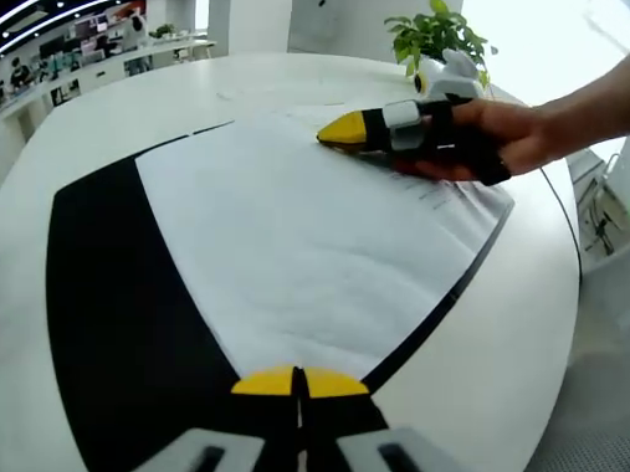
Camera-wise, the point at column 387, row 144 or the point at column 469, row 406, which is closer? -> The point at column 469, row 406
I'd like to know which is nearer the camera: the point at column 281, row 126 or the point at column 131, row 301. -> The point at column 131, row 301
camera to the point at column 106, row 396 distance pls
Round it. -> 8 cm
